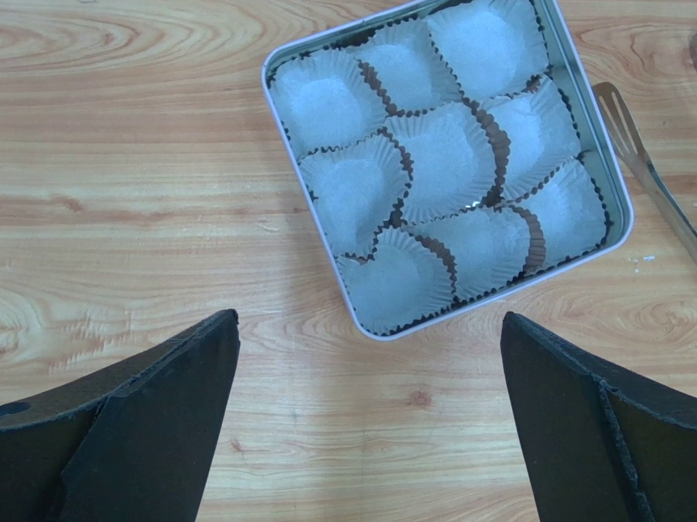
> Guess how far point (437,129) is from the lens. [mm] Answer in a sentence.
In camera coordinates, point (437,129) has a depth of 301mm.
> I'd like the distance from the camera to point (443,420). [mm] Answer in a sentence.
Along the camera's viewing axis, point (443,420) is 332mm out.
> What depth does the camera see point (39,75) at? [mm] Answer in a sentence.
The range from the camera to point (39,75) is 324mm.
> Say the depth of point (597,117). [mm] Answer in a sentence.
The z-distance from the camera to point (597,117) is 277mm.
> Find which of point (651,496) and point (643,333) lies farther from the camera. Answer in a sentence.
Of the two, point (651,496) and point (643,333), the farther is point (643,333).
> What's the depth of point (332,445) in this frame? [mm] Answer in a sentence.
Point (332,445) sits 330mm from the camera.
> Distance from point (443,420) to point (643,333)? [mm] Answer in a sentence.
The Euclidean distance from point (643,333) to point (443,420) measures 162mm.
